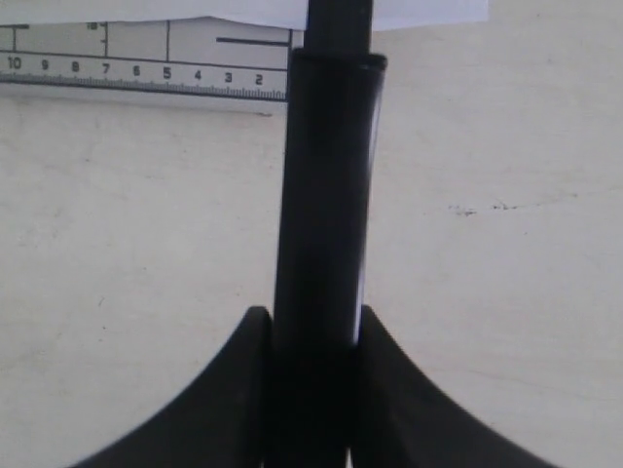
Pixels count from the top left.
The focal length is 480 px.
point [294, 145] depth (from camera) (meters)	0.084
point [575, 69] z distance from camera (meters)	0.193
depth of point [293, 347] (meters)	0.093
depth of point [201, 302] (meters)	0.210
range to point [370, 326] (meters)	0.101
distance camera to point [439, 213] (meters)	0.202
